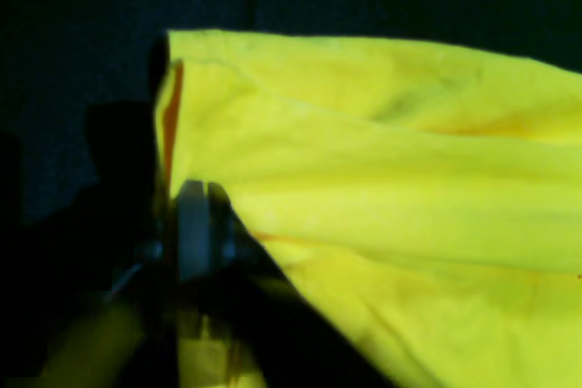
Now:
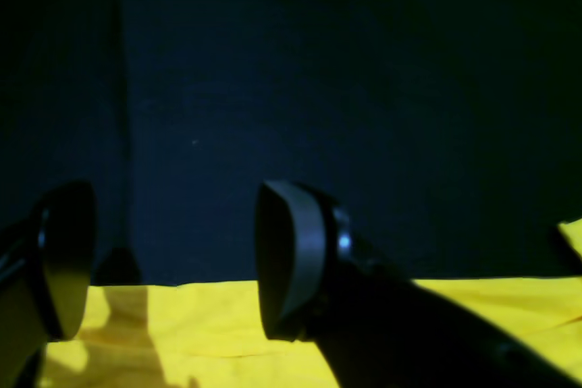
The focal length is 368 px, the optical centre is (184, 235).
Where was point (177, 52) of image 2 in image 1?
out of view
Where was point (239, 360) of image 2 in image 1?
[438, 150]
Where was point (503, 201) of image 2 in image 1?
out of view
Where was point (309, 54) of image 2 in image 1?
out of view
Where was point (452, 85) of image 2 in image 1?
out of view
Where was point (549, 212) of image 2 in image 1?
out of view
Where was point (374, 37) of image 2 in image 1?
out of view
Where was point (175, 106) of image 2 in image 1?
out of view
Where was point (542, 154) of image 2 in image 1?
out of view
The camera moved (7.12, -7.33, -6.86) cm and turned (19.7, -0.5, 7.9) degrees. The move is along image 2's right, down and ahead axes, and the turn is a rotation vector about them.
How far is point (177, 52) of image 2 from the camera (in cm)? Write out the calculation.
In image 1: out of view, so can't triangulate
Depth ≈ 36.5 cm
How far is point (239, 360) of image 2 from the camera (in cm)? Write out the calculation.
In image 1: (438, 150)
Lens distortion: small
Corrected for the turn = (438, 150) rotated by (-19.7, 0.5, -7.9) degrees = (429, 244)
Disparity in x = 429 - 239 = 190 px
Pixels from centre = 429 - 184 = 245 px
Depth = (focal length · move right - pixels from centre · move ahead) / disparity = (368 · 7.12 - 245 · (-6.86)) / 190 = (2620.16 - (-1680.7)) / 190 = 4300.86 / 190 = 22.6 cm
